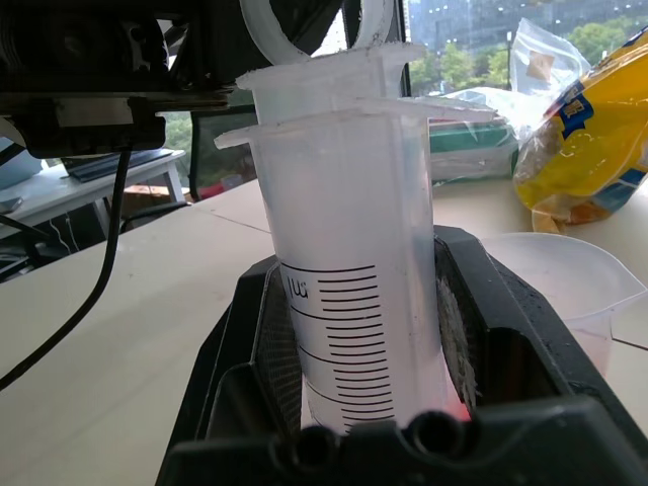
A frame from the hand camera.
Is the spot at pixel (575,126) more in the foreground than the syringe located at (349,282)?
A: Yes B: No

B

Could you check which is nearer to the camera, the spot at pixel (307,175) or the spot at pixel (591,442)?
A: the spot at pixel (307,175) B: the spot at pixel (591,442)

B

Where along the depth axis is the spot at pixel (133,75), counting from the camera?
A: 171 millimeters B: 112 millimeters

B

